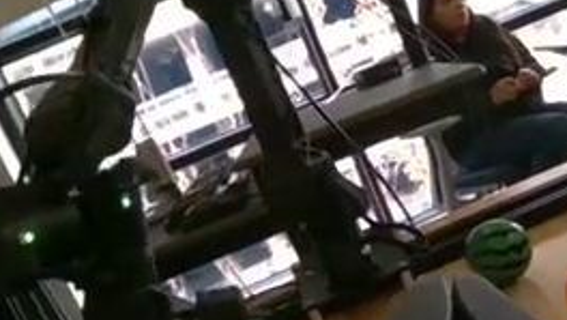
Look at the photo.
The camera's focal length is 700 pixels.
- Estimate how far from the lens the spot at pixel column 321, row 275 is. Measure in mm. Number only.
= 812
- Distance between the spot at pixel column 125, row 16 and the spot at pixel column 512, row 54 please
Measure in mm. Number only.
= 2370
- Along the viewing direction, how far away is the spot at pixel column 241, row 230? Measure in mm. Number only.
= 1268
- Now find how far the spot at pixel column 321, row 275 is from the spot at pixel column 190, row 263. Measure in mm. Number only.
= 527
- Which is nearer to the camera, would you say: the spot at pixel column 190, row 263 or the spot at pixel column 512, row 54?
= spot at pixel column 190, row 263
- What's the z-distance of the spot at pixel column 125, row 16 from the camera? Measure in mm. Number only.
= 595
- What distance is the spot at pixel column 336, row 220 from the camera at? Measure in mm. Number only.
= 769
